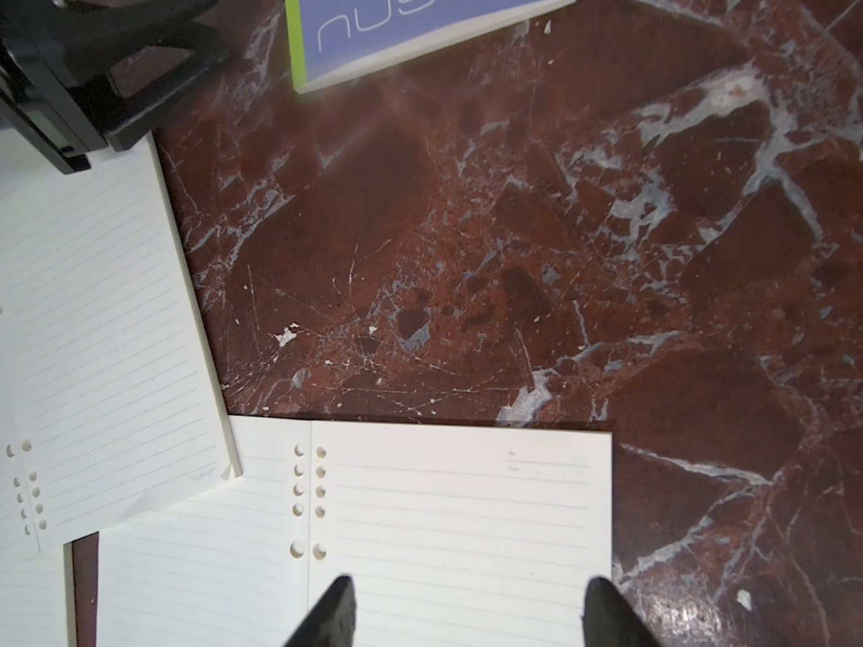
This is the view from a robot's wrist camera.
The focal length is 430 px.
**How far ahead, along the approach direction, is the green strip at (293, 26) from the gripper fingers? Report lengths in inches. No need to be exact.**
8 in

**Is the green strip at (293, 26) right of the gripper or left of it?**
left

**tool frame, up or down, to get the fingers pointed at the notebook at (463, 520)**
down

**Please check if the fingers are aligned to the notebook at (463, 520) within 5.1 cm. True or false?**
false

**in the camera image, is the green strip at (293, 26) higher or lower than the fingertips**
higher

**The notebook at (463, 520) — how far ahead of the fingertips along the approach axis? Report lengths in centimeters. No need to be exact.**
8 cm

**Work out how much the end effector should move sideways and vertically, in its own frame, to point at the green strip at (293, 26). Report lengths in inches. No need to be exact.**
4 in left; 5 in up

